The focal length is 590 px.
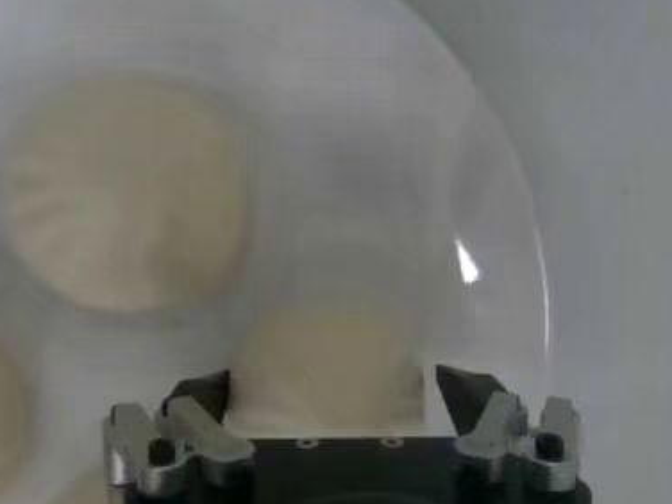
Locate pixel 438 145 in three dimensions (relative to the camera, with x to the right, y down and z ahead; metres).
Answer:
(0.040, -0.041, 0.231)

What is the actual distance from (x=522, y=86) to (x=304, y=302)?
13.5cm

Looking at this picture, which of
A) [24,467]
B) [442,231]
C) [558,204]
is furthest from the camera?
[558,204]

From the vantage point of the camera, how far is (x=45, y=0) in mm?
183

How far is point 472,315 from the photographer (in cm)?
24.7

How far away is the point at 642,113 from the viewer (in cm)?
28.2

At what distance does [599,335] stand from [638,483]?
0.265 ft

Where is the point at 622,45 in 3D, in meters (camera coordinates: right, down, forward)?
(0.132, -0.095, 0.276)

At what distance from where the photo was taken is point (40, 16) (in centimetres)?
18.4

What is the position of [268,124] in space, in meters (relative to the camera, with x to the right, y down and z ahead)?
(-0.025, -0.047, 0.217)

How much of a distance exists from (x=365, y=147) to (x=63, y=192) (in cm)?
11.1

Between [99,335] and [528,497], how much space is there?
0.147 meters

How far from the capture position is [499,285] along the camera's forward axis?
24.6 centimetres

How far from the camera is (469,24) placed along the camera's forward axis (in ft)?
0.818

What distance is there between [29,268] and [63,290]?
0.52 inches

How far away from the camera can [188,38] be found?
201 mm

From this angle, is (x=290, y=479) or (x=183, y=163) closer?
(x=290, y=479)

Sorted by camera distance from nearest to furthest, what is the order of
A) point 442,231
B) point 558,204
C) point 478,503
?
1. point 478,503
2. point 442,231
3. point 558,204

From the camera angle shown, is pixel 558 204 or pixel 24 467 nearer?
pixel 24 467

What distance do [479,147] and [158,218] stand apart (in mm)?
126

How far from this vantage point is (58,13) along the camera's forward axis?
18.6 cm

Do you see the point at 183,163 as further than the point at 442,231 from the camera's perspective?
No

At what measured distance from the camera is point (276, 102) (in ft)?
0.708
